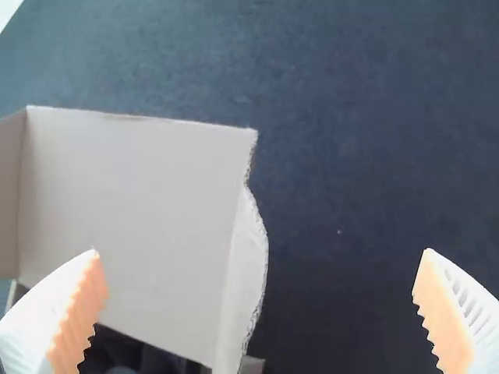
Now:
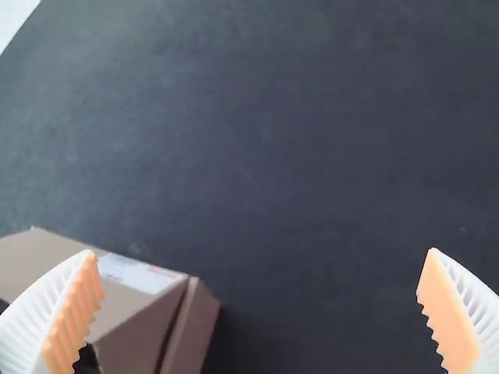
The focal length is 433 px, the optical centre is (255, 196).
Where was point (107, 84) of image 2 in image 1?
[139, 48]
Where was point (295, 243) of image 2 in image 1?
[379, 312]
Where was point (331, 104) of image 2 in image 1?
[440, 106]
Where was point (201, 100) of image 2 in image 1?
[264, 81]
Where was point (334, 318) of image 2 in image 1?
out of view
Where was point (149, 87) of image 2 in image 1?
[193, 56]
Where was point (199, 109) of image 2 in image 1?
[260, 94]
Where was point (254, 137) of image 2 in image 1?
[336, 146]
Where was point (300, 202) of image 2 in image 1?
[393, 253]
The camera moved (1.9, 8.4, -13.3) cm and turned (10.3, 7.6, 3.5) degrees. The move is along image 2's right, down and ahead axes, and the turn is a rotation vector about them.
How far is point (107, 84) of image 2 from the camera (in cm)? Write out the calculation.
In image 1: (139, 48)
Lens distortion: too large to triangulate
Depth ≈ 55.6 cm
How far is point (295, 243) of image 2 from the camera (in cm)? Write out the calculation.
In image 1: (379, 312)
Lens distortion: too large to triangulate
Depth ≈ 41.0 cm
